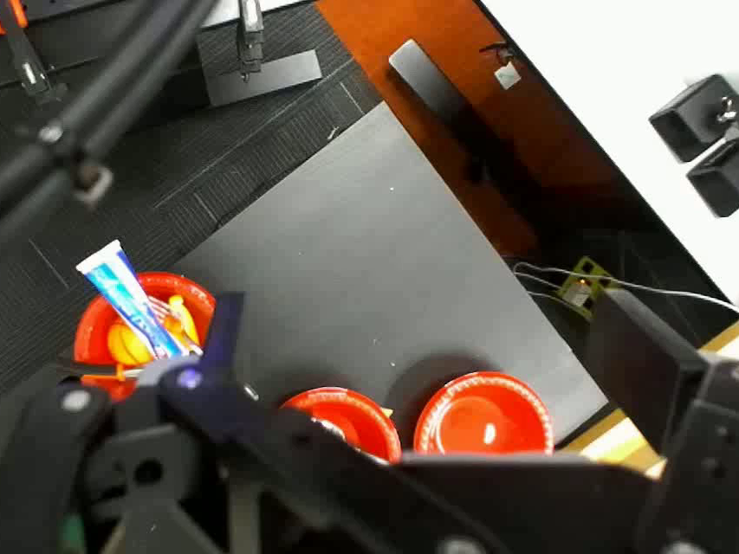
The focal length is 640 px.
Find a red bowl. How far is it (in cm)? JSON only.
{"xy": [486, 416], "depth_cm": 82.7}
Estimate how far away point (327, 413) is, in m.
0.778
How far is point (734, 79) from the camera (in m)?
0.947
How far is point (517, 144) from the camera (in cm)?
156.7
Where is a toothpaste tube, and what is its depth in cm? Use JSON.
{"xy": [108, 271], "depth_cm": 68.6}
